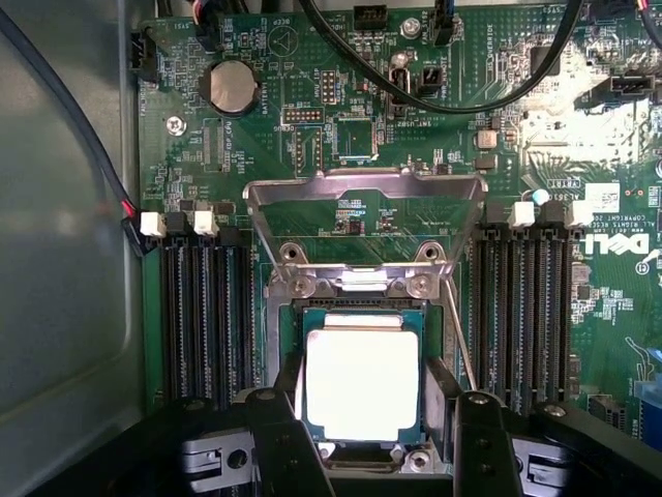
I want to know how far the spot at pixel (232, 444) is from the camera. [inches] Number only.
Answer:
3.7
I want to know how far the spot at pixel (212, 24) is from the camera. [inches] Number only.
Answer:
6.1
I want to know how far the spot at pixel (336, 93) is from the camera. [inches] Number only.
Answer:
6.4
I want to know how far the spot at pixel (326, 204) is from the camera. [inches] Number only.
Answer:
6.5
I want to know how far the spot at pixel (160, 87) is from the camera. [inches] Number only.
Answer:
6.5
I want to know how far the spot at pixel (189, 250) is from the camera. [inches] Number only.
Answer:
6.4
